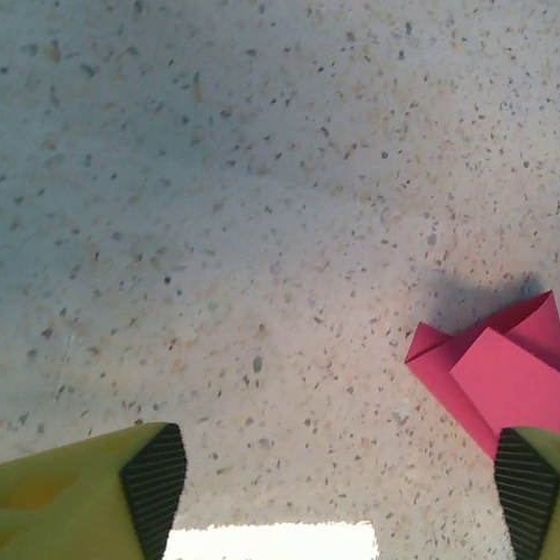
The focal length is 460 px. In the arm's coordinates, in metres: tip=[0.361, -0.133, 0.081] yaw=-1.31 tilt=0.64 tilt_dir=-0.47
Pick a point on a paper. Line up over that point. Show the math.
Paper: pixel (503, 373)
Going straight down, the gripper lands at: (251, 377)
Gap right in the image: about 0.089 m
Gap up in the image: about -0.002 m
Image right, in the arm's axes = (cos(yaw), sin(yaw)) = (cos(-1.31), sin(-1.31)) = (0.258, -0.966)
Image up, in the arm's axes = (-sin(yaw), cos(yaw)) = (0.966, 0.258)
Move = gap right * image right + gap up * image up = 0.089 * (0.258, -0.966) + (-0.002) * (0.966, 0.258) = (0.021, -0.086) m
Target = tip + move = (0.361, -0.133) + (0.021, -0.086) = (0.382, -0.219) m
Distance to move = sqrt(0.021^2 + (-0.086)^2) = 0.089 m
Already lined up (within 0.02 m)? 0.089 >= 0.02, so no
